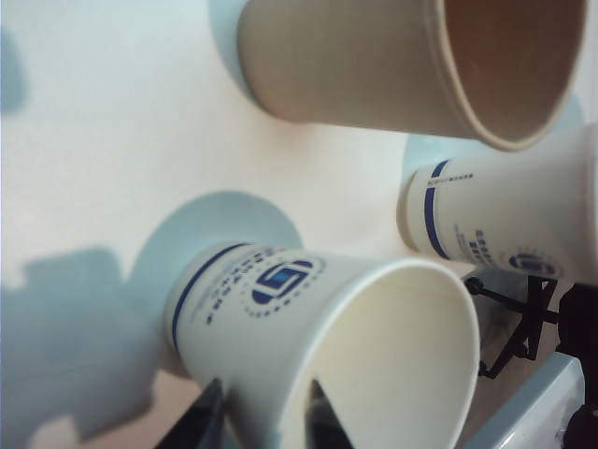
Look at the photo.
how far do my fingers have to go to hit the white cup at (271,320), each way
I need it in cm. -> I'd say 0.1 centimetres right, 0.9 centimetres up and 1.4 centimetres forward.
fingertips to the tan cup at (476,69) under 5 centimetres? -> no
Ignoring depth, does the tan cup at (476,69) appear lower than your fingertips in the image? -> No.
